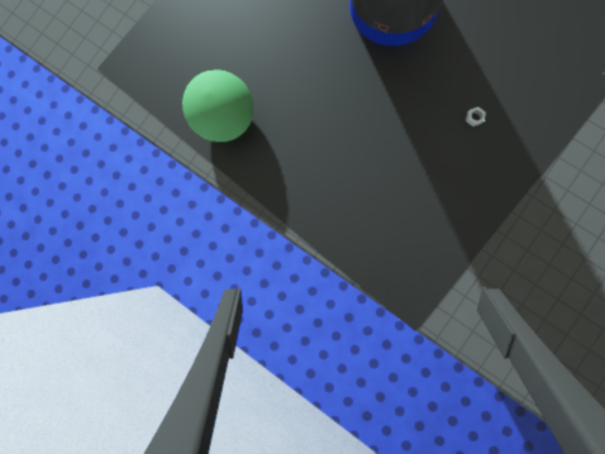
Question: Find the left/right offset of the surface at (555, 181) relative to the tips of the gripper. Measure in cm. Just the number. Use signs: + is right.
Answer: +12.9

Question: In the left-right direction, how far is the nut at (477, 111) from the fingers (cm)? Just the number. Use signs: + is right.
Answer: +8.3

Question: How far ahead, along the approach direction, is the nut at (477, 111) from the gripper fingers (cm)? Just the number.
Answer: 10.8

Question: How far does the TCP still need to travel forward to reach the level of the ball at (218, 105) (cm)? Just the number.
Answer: 8.5

